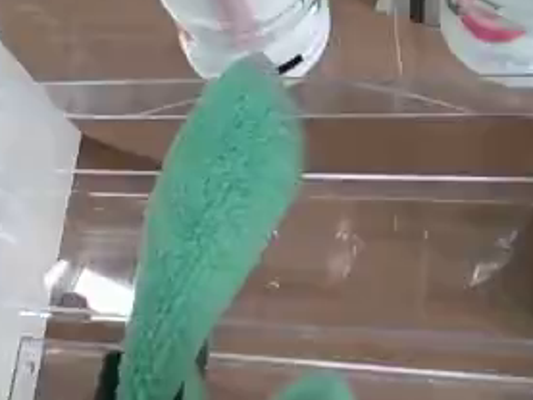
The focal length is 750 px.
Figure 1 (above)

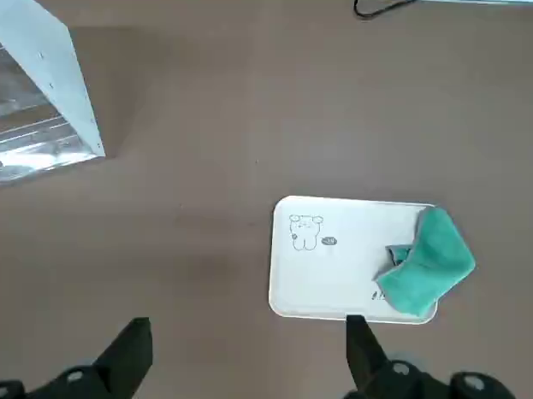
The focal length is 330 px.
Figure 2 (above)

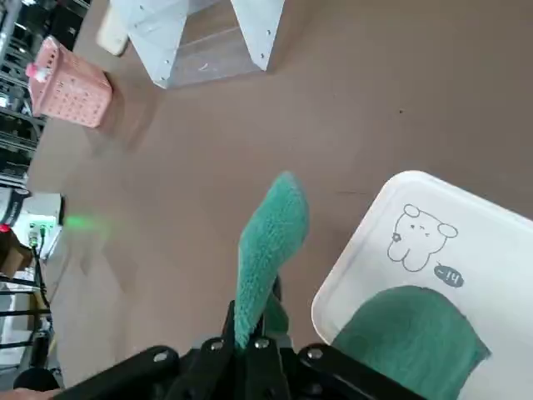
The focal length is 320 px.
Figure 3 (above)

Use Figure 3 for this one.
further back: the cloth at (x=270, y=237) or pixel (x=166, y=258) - pixel (x=166, y=258)
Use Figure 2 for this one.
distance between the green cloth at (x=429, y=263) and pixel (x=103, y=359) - 57 centimetres
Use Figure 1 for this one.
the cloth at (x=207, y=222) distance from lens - 15 centimetres
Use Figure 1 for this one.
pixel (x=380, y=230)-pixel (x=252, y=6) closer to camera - pixel (x=252, y=6)
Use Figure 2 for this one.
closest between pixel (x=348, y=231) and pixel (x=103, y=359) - pixel (x=103, y=359)
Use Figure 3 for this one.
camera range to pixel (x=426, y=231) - 34 centimetres
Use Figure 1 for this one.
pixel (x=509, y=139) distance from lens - 50 centimetres
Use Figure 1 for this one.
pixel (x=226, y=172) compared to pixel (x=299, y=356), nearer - pixel (x=226, y=172)
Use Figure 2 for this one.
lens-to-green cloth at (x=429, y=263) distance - 57 centimetres
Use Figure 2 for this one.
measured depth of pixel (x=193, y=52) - 58 centimetres
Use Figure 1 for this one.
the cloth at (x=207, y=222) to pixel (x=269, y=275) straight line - 35 centimetres
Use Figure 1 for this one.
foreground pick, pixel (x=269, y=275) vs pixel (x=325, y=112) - pixel (x=325, y=112)
